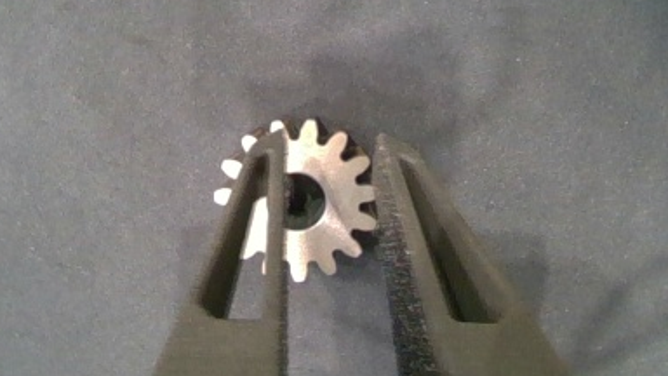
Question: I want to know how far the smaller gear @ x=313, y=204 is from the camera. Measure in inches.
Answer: 6.3 inches

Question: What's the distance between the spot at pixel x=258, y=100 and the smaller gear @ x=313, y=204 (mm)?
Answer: 35 millimeters

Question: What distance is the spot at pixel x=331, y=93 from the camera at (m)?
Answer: 0.164 meters

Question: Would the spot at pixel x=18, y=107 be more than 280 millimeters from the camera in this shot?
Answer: No

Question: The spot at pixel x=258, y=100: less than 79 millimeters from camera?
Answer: No

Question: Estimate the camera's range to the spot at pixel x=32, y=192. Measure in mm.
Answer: 166 millimeters

